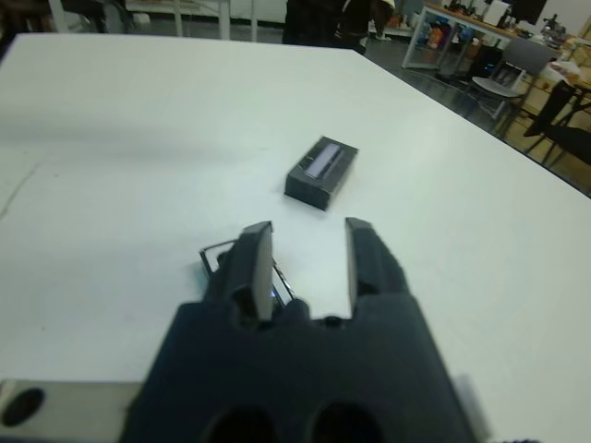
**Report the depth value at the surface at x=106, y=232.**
9.0 in

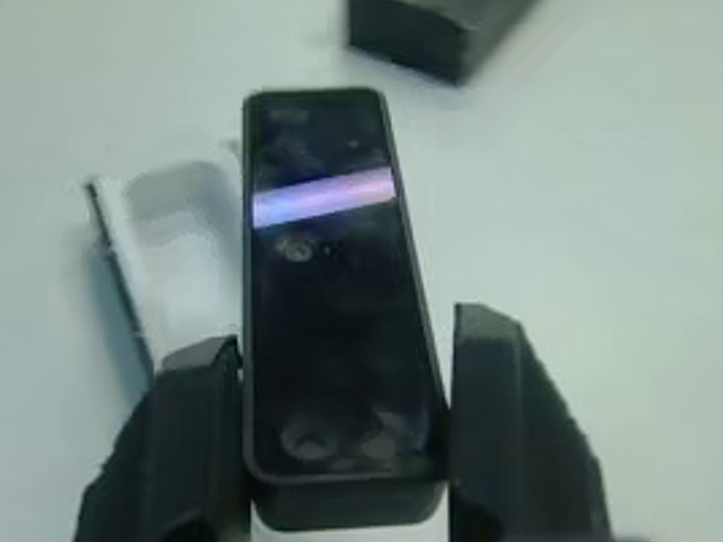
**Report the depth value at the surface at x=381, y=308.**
4.7 in

